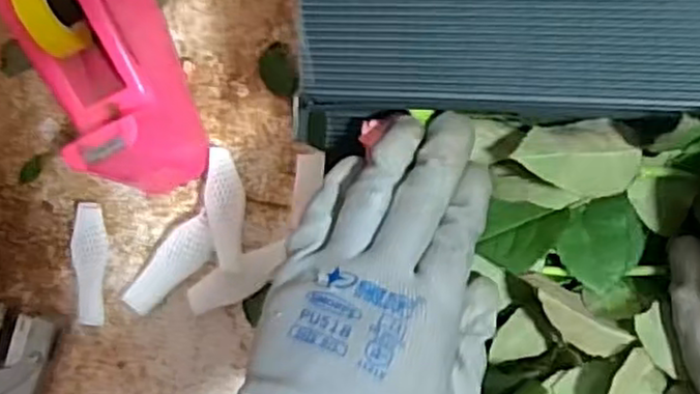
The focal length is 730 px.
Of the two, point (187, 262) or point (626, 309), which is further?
point (187, 262)

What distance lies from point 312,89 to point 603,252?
0.506ft

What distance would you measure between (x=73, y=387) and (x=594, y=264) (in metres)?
0.379

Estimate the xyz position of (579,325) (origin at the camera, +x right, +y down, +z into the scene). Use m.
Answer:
(0.098, 0.055, 0.321)

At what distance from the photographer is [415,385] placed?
28.2 centimetres

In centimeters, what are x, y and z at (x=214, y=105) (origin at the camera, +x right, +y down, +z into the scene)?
(-9.5, -6.4, 50.9)

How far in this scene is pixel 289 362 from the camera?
29.2 cm

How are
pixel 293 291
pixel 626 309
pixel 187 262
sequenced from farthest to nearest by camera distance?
1. pixel 187 262
2. pixel 626 309
3. pixel 293 291

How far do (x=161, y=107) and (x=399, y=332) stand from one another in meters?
0.254

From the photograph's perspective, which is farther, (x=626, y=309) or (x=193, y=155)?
(x=193, y=155)

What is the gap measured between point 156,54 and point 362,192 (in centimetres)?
22.3

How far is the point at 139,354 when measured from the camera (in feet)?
1.695

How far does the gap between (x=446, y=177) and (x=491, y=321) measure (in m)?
0.066

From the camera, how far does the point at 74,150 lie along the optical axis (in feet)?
1.362

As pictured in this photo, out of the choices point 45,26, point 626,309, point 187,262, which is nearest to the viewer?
point 626,309

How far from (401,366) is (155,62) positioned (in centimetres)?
28.2

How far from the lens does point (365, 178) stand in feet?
1.065

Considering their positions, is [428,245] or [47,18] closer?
[428,245]

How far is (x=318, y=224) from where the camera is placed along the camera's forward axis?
32.2 cm

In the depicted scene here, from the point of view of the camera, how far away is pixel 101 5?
0.434 metres

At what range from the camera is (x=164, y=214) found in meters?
0.516

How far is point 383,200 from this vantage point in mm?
316

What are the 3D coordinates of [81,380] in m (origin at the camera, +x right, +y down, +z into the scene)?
(-0.196, 0.133, 0.524)
